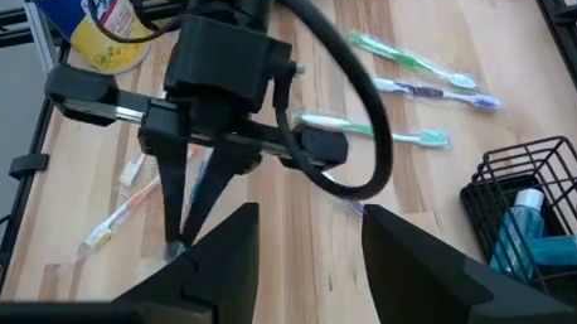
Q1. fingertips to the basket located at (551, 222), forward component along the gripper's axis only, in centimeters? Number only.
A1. 26.4

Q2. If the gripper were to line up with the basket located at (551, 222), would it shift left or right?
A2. right

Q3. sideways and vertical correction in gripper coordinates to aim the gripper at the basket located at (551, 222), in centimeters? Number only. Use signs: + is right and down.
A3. (27.2, 15.8)

